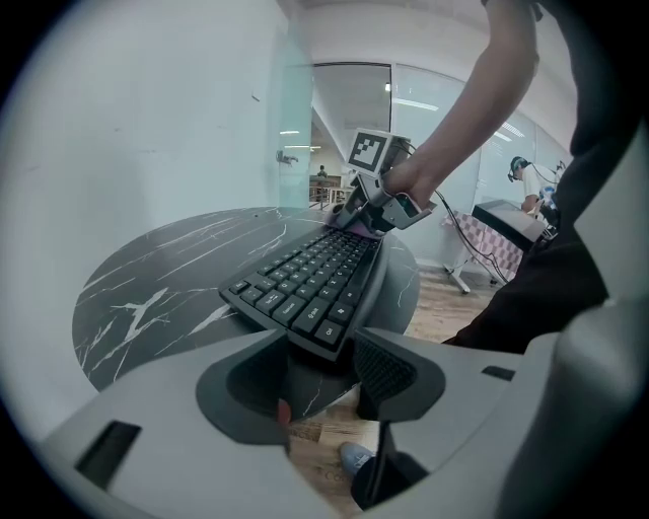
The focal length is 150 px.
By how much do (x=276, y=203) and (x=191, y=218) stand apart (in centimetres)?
61.3

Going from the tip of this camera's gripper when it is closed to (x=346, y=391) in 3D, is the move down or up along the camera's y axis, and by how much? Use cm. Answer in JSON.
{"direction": "down", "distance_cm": 3.8}

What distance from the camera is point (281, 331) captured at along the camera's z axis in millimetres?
105

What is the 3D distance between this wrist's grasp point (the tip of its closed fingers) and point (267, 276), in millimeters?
91

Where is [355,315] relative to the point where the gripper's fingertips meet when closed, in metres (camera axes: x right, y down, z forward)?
(0.020, -0.003, 0.017)

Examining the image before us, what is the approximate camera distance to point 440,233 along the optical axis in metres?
1.560

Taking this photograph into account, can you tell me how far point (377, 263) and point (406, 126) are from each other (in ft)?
6.310

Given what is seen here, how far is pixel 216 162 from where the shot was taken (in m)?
0.585

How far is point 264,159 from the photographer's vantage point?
0.936 m

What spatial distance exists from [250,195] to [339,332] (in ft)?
3.377

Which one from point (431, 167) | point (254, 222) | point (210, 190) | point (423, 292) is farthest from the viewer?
point (423, 292)

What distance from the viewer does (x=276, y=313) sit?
116mm

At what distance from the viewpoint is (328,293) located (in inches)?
5.67

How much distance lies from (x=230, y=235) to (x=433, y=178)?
16.39 inches

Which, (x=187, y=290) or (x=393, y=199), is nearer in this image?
(x=187, y=290)

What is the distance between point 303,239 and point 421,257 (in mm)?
1948

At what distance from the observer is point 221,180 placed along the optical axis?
0.646m

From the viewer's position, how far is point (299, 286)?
5.97 inches

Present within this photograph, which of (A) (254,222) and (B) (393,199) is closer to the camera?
(B) (393,199)

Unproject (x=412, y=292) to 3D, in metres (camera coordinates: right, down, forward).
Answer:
(0.118, 0.046, 0.182)

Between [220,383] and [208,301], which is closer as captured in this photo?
[220,383]

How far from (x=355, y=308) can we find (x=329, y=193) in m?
4.192

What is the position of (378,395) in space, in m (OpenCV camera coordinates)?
(0.036, 0.089, 0.075)

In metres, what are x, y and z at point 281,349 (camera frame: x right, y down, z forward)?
(-0.030, 0.067, 0.099)

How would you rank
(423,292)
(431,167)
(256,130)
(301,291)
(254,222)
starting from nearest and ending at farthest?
(301,291), (431,167), (254,222), (256,130), (423,292)

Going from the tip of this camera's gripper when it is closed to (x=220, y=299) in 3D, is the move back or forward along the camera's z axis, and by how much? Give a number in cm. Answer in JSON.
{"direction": "forward", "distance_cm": 4.0}

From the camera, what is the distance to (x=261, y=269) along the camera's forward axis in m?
0.169
